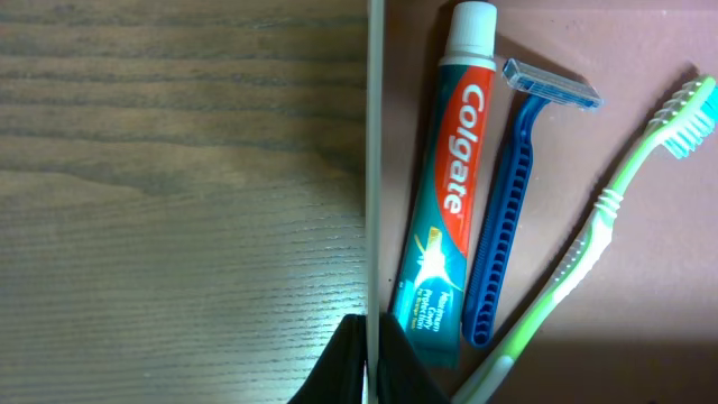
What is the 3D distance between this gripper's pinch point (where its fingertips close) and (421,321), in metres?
0.07

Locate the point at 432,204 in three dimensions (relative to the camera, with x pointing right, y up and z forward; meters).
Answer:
(0.027, -0.001, 0.143)

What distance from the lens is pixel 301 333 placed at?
0.546 feet

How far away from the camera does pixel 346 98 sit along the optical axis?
0.499 ft

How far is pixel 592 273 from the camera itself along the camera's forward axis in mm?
162

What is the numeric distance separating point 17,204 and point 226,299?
0.10 meters

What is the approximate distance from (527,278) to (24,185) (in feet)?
0.73

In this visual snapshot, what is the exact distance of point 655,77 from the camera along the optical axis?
0.492ft

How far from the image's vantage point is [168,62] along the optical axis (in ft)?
0.49

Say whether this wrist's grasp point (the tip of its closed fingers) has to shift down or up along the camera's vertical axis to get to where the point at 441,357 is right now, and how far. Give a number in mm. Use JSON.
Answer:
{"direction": "down", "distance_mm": 33}

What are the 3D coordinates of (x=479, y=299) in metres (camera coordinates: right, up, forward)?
(0.050, -0.041, 0.155)

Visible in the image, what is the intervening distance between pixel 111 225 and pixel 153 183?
2.7 centimetres

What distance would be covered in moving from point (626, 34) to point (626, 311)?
0.12m

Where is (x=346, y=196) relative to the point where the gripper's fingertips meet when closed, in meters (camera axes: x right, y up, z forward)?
(-0.006, 0.036, 0.063)

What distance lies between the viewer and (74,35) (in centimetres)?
14.8

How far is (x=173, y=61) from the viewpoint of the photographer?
5.89 inches

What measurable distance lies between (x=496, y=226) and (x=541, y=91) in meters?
0.06

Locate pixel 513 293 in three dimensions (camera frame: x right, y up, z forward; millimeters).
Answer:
(67, -40, 162)

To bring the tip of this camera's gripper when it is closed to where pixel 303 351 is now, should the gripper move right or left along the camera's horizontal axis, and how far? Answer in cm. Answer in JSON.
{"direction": "left", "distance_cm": 2.6}

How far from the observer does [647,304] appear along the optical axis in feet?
0.54

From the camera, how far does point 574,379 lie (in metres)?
0.17

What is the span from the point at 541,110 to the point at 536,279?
7.4cm
